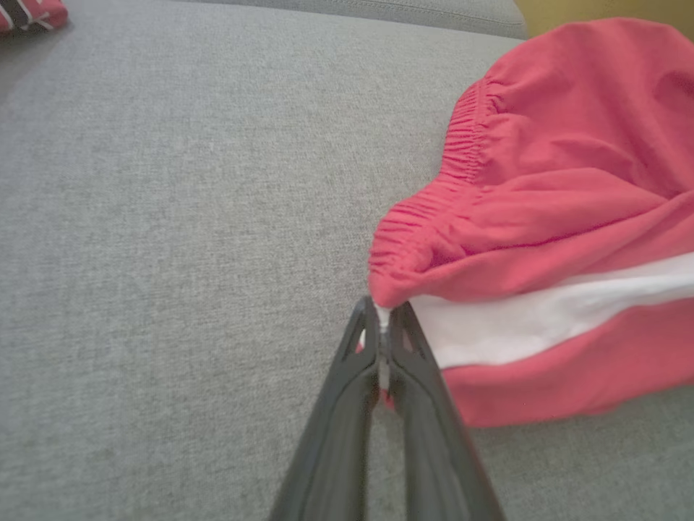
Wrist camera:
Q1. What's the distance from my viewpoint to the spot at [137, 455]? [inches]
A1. 4.1 inches

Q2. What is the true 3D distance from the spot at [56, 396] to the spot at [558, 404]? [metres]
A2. 0.157 metres

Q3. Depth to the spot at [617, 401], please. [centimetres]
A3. 10.8 centimetres

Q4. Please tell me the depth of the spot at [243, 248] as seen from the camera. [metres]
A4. 0.145 metres

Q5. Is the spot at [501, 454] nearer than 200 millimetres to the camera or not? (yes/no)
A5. yes

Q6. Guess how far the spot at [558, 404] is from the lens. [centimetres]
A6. 10.6 centimetres

